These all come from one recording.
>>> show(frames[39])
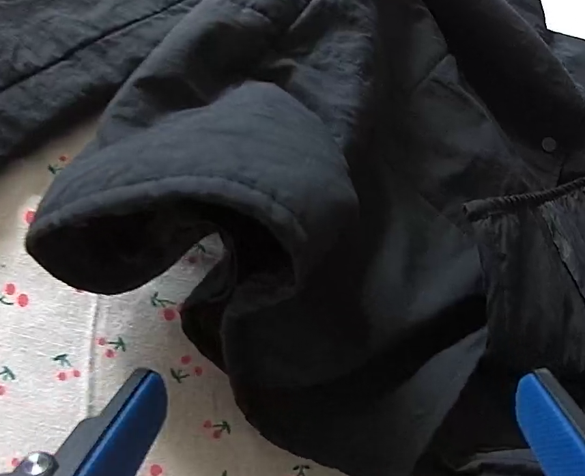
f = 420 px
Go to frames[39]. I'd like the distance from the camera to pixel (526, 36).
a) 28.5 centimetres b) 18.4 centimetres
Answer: a) 28.5 centimetres
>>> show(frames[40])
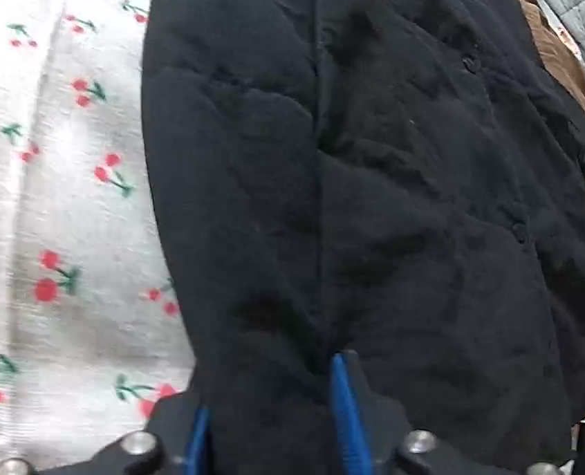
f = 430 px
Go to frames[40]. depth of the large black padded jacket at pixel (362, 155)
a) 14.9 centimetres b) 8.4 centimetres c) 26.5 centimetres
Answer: a) 14.9 centimetres
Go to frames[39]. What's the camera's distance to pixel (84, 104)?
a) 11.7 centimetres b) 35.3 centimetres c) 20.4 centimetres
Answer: c) 20.4 centimetres
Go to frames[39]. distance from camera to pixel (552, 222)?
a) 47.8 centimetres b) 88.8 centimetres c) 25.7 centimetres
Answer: c) 25.7 centimetres
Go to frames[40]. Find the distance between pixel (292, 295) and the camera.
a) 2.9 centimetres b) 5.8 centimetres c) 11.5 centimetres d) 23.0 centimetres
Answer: c) 11.5 centimetres
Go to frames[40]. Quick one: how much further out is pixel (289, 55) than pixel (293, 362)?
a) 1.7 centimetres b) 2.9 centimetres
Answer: b) 2.9 centimetres
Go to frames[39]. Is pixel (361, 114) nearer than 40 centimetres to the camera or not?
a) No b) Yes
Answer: b) Yes
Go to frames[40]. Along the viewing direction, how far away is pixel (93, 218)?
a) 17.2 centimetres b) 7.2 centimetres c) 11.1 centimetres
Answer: c) 11.1 centimetres
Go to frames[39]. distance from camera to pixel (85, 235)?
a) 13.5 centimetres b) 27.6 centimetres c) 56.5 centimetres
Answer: a) 13.5 centimetres
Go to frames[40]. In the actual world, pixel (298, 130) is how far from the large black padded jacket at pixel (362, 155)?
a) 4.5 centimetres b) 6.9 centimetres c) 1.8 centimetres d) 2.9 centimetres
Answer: d) 2.9 centimetres
